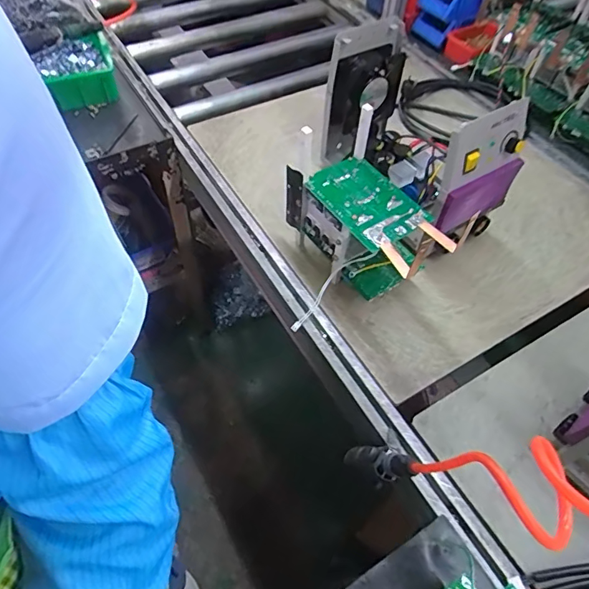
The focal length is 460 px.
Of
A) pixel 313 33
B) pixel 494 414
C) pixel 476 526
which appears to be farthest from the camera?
pixel 313 33

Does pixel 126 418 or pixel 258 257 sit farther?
pixel 258 257

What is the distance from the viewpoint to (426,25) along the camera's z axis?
113.5cm

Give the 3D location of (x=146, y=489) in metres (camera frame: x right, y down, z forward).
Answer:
(-0.098, 0.129, 0.305)

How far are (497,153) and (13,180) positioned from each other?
63.7 cm

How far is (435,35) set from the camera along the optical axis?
3.705 feet

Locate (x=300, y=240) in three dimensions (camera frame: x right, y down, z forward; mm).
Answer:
(9, -89, 763)

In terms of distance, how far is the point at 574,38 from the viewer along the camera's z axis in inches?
36.79

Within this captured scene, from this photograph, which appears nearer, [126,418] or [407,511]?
[126,418]

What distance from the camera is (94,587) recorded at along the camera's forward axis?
0.290 m

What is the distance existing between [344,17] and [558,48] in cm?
64.2

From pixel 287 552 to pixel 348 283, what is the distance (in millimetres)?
748

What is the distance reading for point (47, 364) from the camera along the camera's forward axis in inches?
8.56

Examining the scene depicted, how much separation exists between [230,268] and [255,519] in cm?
73.7

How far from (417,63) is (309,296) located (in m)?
0.787

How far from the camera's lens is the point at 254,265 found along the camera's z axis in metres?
0.771

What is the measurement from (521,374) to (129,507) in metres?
0.568

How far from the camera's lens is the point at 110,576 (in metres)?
0.295

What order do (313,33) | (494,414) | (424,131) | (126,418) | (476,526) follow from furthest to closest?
1. (313,33)
2. (424,131)
3. (494,414)
4. (476,526)
5. (126,418)

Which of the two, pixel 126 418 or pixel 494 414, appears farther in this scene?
pixel 494 414

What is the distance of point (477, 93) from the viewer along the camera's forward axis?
105.3 centimetres

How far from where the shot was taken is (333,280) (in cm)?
72.7

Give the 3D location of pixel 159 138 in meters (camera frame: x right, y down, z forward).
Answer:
(-0.268, -0.310, 0.914)
